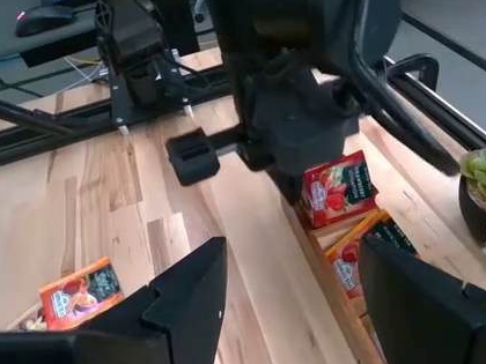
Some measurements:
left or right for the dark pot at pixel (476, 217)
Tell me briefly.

Pretty sure it's right.

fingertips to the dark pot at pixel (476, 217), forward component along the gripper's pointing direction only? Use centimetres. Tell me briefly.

Approximately 22.3 cm.

